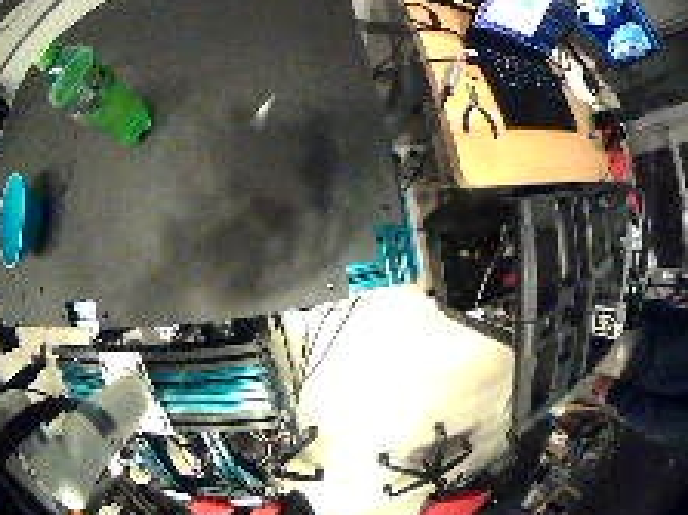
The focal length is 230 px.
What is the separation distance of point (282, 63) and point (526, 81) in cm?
58.7

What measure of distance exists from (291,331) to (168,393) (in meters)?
0.819

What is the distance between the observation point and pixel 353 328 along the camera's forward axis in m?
1.265

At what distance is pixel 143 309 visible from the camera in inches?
10.36

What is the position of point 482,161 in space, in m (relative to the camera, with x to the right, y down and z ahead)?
(0.260, -0.173, 0.369)

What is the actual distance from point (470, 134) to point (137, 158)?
22.46 inches

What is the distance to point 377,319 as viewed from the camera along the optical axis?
4.244ft

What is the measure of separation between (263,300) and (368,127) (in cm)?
28.7

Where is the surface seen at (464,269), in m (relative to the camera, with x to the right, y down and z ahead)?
(0.602, 0.070, 1.090)

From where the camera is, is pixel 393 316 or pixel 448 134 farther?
pixel 393 316

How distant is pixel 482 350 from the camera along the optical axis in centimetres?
146.1

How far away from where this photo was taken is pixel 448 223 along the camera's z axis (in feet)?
2.937

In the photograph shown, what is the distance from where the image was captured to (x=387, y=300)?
1.302m

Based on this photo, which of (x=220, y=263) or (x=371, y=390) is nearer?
(x=220, y=263)

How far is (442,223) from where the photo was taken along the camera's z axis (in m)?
0.941

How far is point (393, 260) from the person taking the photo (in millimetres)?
348

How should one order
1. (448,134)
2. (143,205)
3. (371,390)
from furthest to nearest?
1. (371,390)
2. (448,134)
3. (143,205)

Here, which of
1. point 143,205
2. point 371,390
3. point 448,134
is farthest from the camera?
point 371,390

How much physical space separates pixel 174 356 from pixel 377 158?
493mm

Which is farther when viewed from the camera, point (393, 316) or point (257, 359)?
point (393, 316)

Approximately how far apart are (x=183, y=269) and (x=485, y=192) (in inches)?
50.99

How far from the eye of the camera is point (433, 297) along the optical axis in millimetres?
1361

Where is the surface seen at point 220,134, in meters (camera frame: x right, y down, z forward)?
(-0.176, -0.172, 0.275)
